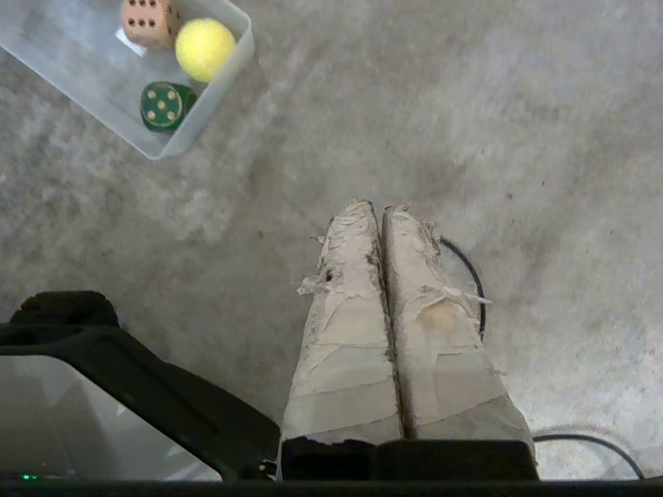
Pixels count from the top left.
**Question:** Can you measure the spot at (655, 153) to the spot at (315, 53) in cm?
**Answer:** They're about 42 cm apart.

**Question:** I'm checking: the spot at (534, 338) further than 30 cm from the camera? Reply YES or NO.
**Answer:** YES

**Question:** Can you tell how far the spot at (283, 280) is from the camera in cm?
**Answer:** 57 cm, roughly.

**Question:** Compute the norm of the vector from the spot at (624, 344) to the spot at (452, 223). (in cm)
**Answer:** About 26 cm, straight-line.

